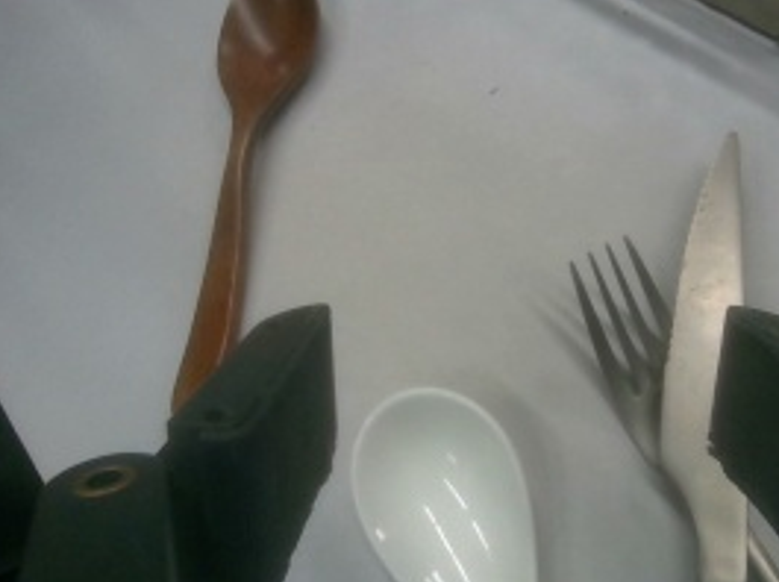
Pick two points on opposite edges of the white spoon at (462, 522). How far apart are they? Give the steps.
Physical span ≈ 4.0 cm
Edges: (365, 530), (530, 517)
Apparent span = √((530 − 365)² + (530 − 517)²) = 166 px
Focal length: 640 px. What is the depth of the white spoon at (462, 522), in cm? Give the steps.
Depth = focal length × physical span ÷ apparent span = 640 × 4.0 ÷ 166 = 15.4 cm
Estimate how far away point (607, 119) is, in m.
0.210
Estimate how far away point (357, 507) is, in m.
0.158
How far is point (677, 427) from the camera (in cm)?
15.9
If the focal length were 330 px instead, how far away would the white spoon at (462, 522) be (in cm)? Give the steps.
Depth = focal length × physical span ÷ apparent span = 330 × 4.0 ÷ 166 = 8.0 cm
